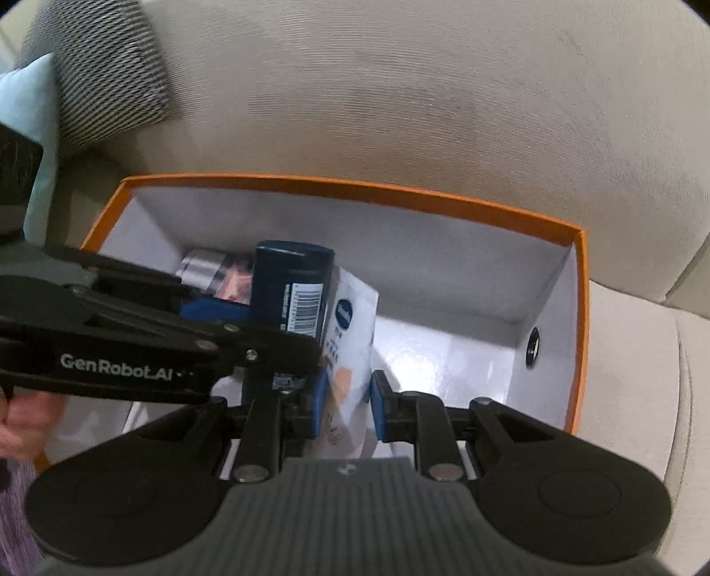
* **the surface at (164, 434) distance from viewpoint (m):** 0.069
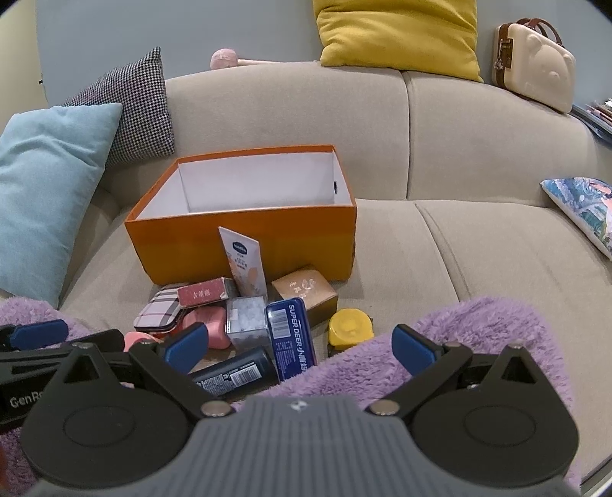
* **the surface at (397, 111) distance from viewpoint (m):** 0.512
